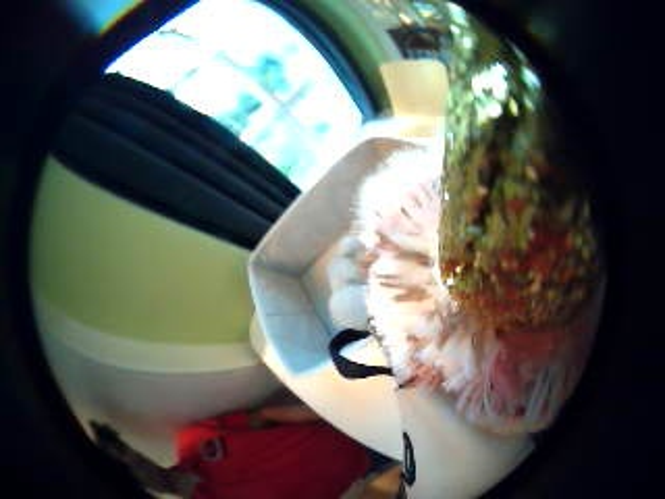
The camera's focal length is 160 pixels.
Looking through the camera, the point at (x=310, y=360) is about 23.6 cm away.
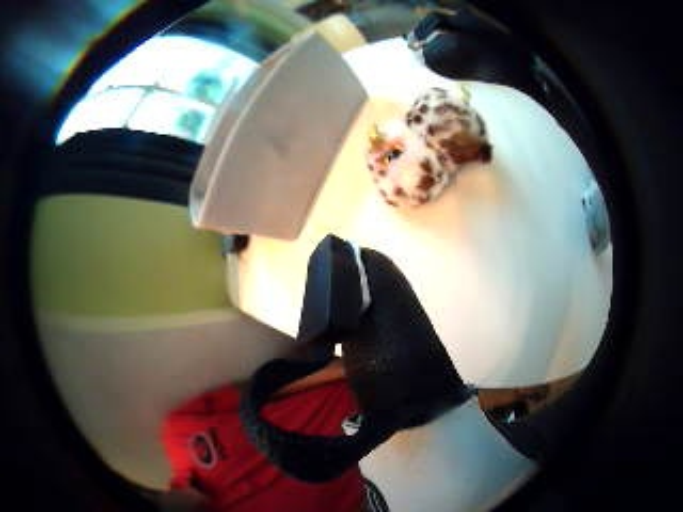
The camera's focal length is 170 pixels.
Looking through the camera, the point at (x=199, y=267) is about 47.8 cm away.
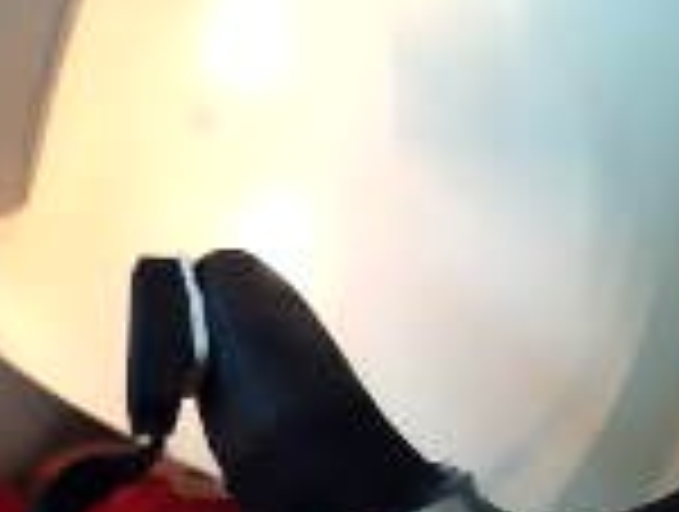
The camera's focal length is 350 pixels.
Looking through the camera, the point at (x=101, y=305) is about 19.3 cm away.
